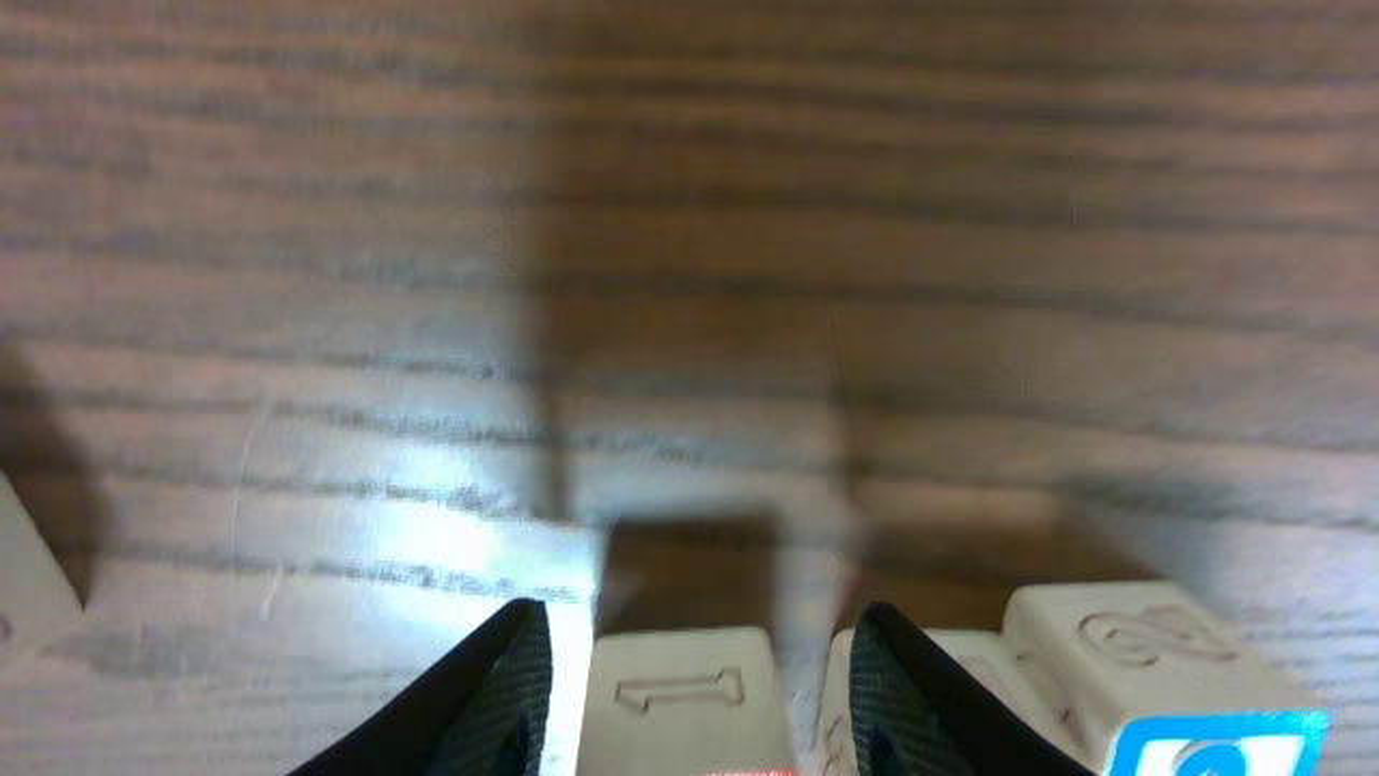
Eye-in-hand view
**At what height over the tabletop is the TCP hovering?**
The tips are 1.9 centimetres up.

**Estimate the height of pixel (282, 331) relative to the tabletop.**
Its height is 0.0 centimetres.

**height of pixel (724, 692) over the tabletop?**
Its height is 1.8 centimetres.

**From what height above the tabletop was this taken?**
It's 9.9 centimetres up.

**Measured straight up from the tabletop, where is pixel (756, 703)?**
Its height is 2.0 centimetres.

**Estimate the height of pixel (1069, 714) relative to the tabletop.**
Its height is 2.4 centimetres.

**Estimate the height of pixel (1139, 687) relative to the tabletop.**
Its height is 2.5 centimetres.

